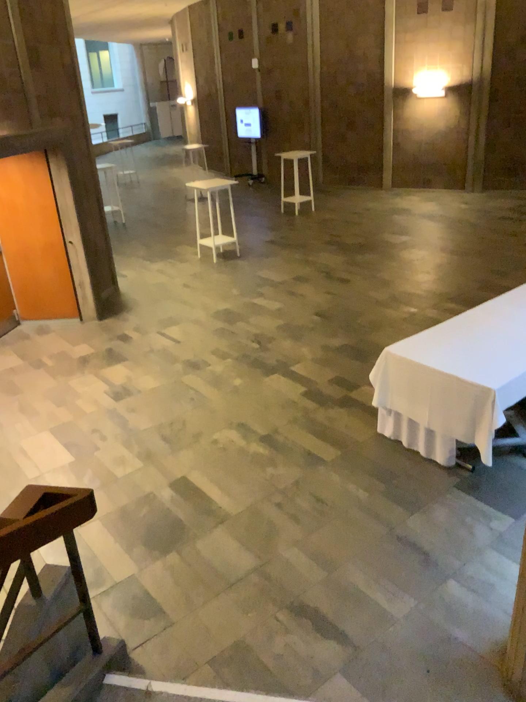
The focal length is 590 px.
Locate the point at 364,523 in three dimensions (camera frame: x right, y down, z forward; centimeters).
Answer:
(64, 112, 363)

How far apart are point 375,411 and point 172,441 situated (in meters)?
1.61

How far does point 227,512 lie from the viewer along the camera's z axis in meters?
3.81

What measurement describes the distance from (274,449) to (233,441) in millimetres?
347

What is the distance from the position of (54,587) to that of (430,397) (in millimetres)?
2590

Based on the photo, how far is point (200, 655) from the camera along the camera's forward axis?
287 centimetres

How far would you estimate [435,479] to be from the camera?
3.98 meters

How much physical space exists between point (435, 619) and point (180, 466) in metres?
2.06

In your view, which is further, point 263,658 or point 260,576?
point 260,576

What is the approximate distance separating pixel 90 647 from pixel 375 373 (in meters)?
2.64

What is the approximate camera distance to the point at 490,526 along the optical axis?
11.5ft

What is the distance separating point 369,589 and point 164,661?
44.2 inches

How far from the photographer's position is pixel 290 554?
3439 millimetres

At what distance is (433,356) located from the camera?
405cm

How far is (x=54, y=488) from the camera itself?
2598mm

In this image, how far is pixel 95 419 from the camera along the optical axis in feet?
16.3

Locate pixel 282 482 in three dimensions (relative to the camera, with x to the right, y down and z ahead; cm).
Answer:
(14, 96, 405)

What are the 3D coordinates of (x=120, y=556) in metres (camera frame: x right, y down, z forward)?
(-0.84, 1.27, 3.50)

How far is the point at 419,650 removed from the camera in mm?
2807
